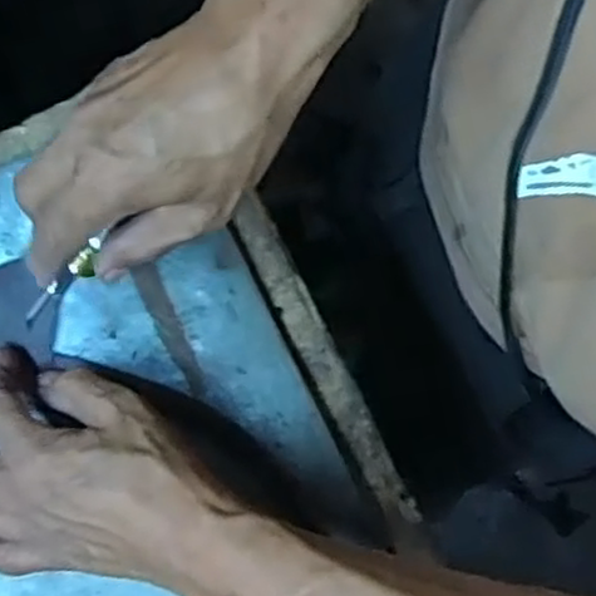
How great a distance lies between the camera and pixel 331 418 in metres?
0.442

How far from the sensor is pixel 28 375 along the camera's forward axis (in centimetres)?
42.7

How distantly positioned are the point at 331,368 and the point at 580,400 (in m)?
0.113

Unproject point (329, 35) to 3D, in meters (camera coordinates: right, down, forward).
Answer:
(0.011, -0.097, 0.328)

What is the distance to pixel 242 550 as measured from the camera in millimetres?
340

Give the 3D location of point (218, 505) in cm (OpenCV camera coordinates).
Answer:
(-3.2, 8.2, 34.9)

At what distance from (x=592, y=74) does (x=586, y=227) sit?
5.8 centimetres

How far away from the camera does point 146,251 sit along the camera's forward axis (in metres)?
0.370

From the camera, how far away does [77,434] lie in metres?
0.364

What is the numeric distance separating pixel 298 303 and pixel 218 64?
0.498 ft

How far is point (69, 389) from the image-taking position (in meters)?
0.391

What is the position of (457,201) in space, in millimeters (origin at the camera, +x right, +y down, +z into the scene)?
(82, -51, 481)

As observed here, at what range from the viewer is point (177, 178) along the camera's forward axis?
331mm

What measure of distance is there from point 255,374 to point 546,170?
16.3cm

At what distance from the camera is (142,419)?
371mm

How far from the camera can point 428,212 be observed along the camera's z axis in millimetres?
530
